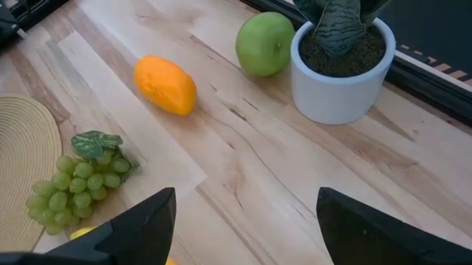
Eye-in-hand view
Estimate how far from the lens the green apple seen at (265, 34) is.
0.31 metres.
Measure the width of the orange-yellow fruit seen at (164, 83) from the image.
0.06 metres.
